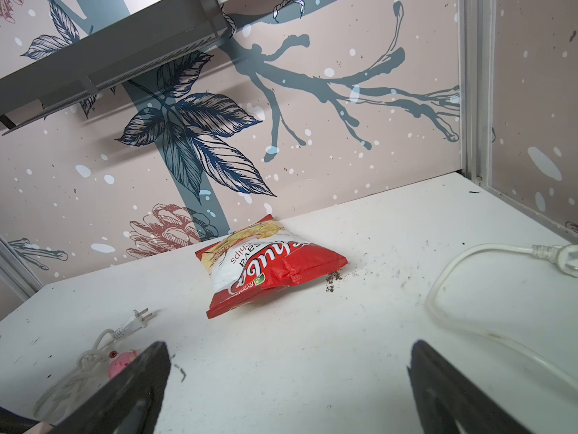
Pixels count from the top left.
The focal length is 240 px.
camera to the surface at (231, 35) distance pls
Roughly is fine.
Roughly 46 centimeters.
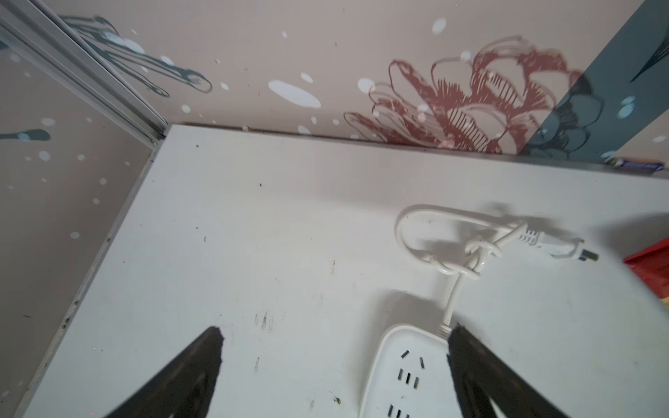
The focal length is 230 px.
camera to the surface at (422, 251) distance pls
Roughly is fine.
Roughly 25 centimeters.
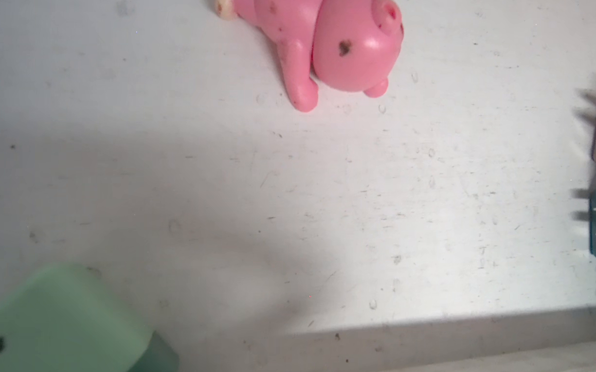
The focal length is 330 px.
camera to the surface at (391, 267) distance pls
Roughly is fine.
Roughly 14 centimeters.
